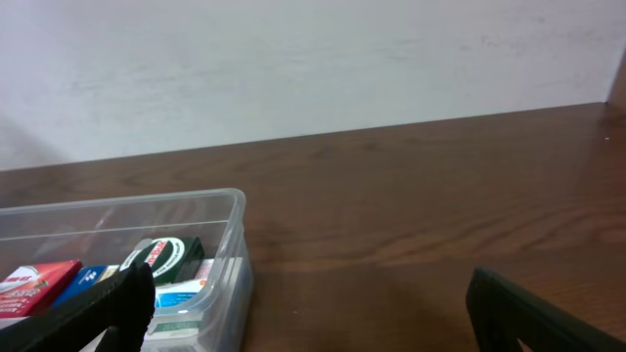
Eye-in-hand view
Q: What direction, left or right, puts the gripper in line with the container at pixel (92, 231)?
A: left
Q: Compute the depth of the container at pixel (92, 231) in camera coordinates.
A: about 31.6 cm
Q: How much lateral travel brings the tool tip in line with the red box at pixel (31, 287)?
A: left: 25.9 cm
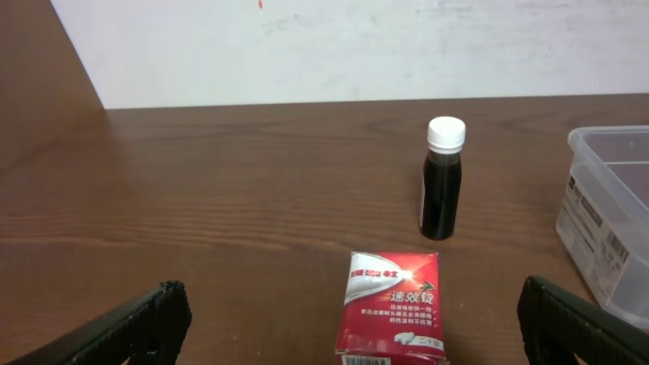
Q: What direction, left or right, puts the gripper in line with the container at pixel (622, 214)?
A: right
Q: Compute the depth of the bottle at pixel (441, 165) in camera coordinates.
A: about 28.8 cm
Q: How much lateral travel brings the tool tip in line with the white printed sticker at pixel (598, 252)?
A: right: 19.4 cm
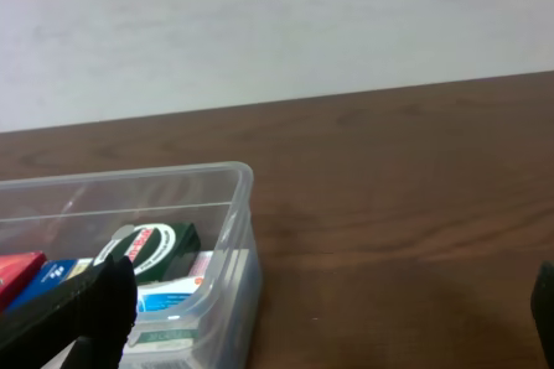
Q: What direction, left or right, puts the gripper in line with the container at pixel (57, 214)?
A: left
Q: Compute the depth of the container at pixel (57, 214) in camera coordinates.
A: about 31.7 cm
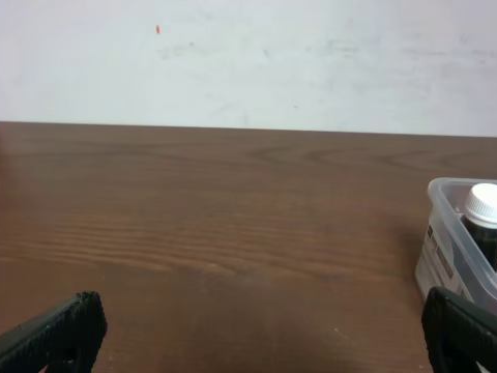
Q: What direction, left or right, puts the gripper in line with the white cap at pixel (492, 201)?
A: right
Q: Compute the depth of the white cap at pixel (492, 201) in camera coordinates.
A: about 22.7 cm
